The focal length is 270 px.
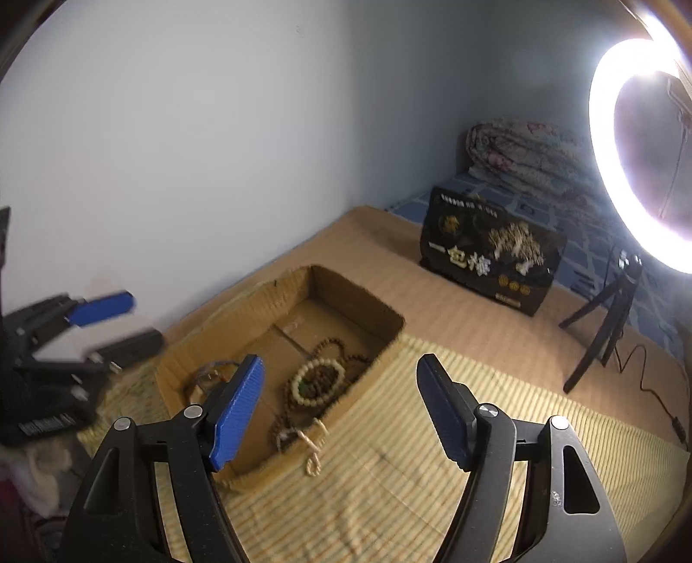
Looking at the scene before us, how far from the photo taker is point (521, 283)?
13.25 inches

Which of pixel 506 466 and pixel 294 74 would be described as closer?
pixel 506 466

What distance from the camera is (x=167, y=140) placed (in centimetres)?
26.4

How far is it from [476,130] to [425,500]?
3.555 ft

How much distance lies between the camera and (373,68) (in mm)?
442

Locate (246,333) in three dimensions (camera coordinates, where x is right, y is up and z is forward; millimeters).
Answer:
(-122, -59, 330)

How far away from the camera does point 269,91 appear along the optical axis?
334mm

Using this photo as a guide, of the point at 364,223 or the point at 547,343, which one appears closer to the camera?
the point at 547,343

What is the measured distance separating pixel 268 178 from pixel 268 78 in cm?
18.1

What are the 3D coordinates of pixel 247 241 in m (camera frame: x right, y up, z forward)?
(-0.163, 0.081, 0.444)

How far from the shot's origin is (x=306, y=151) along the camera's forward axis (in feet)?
1.471

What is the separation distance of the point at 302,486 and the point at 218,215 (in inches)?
15.31

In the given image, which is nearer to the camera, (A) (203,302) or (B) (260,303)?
(B) (260,303)

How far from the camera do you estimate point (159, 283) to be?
0.347 meters

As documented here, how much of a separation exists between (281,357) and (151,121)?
1.197 ft

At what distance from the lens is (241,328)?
12.72 inches

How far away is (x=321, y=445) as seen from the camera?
0.239 meters

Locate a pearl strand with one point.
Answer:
(313, 450)
